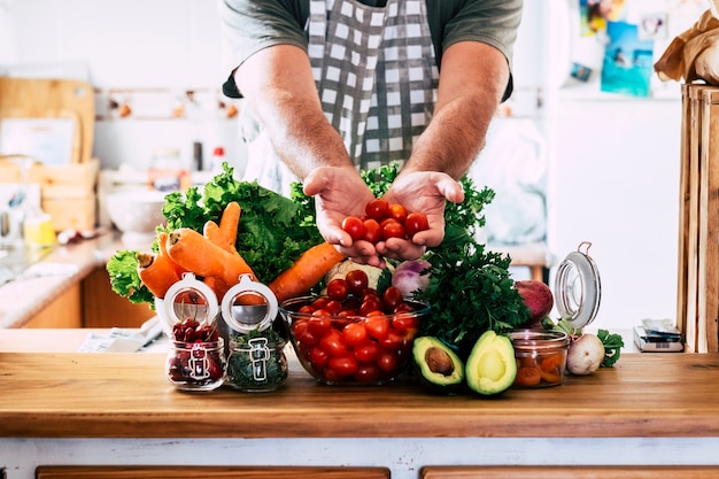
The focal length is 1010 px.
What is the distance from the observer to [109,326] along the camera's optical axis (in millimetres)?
3619

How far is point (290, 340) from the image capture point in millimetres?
1537

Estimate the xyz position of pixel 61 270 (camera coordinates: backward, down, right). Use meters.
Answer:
(-3.28, 0.10, -0.97)

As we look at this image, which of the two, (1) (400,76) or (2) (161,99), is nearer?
(1) (400,76)

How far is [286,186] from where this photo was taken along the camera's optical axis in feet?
8.20

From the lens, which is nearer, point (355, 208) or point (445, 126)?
point (355, 208)

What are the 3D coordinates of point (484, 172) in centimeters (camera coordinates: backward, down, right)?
(-403, -27, 50)

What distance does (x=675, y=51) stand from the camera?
183 cm

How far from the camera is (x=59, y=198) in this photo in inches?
157

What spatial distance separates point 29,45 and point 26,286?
157 cm

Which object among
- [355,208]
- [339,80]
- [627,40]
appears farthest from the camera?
[627,40]

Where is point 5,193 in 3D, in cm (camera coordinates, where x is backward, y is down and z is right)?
(-381, -17, -133)

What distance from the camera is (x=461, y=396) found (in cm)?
136

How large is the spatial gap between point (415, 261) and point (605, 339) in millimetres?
311

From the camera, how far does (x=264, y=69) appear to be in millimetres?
2141

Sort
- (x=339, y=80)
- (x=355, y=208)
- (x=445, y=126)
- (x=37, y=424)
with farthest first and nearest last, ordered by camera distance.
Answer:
(x=339, y=80) > (x=445, y=126) > (x=355, y=208) > (x=37, y=424)

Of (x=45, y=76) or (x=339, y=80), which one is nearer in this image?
(x=339, y=80)

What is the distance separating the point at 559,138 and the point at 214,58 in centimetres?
150

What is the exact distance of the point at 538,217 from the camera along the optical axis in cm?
398

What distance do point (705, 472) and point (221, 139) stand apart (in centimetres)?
325

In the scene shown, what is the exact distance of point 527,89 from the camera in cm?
424

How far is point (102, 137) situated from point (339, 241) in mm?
3060

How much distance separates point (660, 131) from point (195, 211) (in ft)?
8.22
